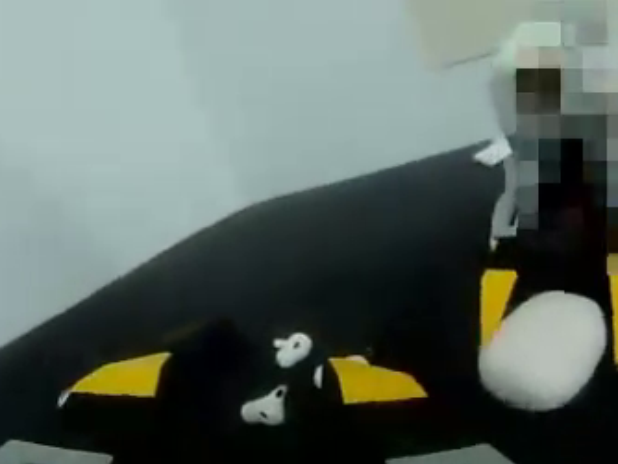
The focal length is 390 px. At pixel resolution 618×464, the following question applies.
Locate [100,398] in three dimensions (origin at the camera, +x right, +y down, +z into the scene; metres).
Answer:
(-0.047, 0.041, 0.078)

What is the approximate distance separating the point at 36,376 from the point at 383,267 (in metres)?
0.33

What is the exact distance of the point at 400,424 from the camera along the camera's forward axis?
77 mm

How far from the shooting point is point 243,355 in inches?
9.88

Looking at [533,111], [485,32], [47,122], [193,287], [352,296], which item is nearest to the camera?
[533,111]

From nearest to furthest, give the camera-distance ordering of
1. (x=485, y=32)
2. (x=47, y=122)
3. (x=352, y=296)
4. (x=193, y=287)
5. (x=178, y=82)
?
(x=352, y=296)
(x=193, y=287)
(x=47, y=122)
(x=485, y=32)
(x=178, y=82)

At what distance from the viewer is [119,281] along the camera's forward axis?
1.889 ft

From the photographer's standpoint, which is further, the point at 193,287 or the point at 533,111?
the point at 193,287

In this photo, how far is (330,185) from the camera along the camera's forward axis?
0.78 meters

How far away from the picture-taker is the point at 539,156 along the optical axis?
19.8 centimetres

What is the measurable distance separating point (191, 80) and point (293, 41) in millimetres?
263

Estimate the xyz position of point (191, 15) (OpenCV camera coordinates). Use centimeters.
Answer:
(-27.1, -51.5, 80.2)

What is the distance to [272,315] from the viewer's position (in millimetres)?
299

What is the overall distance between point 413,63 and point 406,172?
0.786ft

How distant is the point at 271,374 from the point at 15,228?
1.535ft

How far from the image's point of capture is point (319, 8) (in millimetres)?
712

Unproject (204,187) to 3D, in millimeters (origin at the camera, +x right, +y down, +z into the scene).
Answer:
(-229, -96, 837)

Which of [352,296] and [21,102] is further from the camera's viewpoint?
[21,102]

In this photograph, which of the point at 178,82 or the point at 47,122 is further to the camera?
the point at 178,82

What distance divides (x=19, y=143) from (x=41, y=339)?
30.3 centimetres

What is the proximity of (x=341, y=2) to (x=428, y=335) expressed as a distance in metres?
0.71

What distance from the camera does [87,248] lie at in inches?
22.10

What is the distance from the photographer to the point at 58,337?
38.0 centimetres
